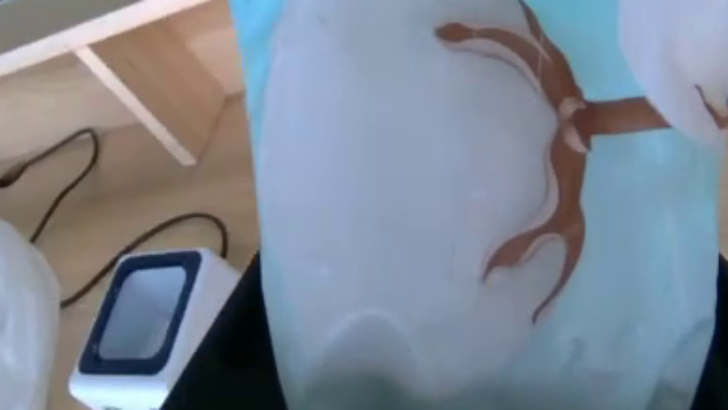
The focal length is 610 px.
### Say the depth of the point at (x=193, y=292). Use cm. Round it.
42 cm from the camera.

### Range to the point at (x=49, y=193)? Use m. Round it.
The point at (x=49, y=193) sits about 0.78 m away.

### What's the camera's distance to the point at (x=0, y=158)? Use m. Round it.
Approximately 0.88 m.

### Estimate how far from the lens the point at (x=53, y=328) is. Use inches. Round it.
20 in, roughly.

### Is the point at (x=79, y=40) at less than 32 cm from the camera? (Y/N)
N

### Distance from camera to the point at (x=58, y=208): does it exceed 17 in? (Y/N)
Y

